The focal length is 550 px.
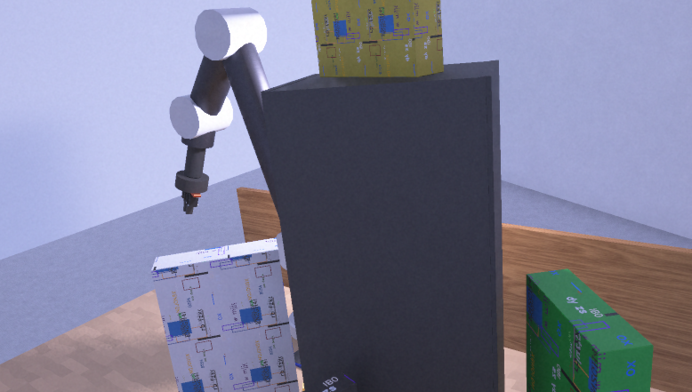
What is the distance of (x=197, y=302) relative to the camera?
822 mm

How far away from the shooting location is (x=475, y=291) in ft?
2.198

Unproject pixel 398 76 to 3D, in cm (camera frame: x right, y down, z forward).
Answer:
(6.4, -14.5, 67.3)

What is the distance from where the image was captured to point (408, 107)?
0.624 meters

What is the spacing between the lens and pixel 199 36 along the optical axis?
106.4 cm

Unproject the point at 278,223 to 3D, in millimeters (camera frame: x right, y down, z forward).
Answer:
(-196, 80, 1618)

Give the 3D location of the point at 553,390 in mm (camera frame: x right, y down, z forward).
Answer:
(263, 246, 697)

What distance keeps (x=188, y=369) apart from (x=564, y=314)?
0.552 m

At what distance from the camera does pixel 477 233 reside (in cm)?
64.6

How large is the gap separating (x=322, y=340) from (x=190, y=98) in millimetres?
670

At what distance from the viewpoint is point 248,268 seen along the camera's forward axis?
82.2 centimetres

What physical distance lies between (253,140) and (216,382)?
461 millimetres

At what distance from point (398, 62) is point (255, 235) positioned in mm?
1123

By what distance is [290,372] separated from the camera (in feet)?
2.897

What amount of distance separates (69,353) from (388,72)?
0.976 meters

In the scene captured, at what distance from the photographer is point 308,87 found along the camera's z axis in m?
0.668

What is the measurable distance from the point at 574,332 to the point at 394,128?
306 mm

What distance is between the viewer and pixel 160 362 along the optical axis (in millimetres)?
1142
